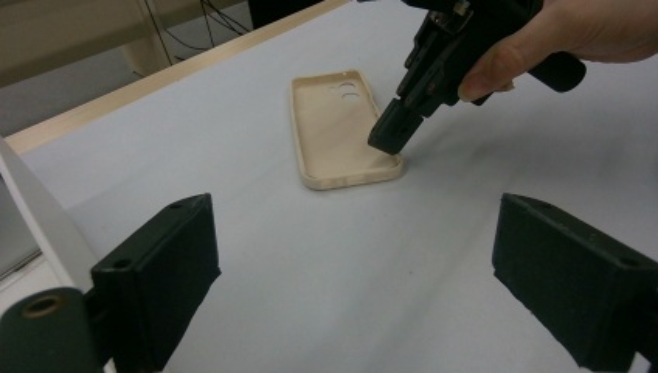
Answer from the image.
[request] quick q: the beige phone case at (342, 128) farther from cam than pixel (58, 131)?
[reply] No
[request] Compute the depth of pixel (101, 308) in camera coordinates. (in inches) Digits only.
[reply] 2.5
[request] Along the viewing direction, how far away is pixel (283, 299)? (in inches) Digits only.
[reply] 7.9
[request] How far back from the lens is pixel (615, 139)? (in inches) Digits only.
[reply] 11.3
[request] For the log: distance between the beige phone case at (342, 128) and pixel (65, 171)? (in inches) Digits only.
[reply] 9.9
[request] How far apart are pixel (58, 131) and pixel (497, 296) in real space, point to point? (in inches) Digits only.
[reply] 18.7
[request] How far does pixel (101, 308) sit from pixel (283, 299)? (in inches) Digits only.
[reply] 5.7
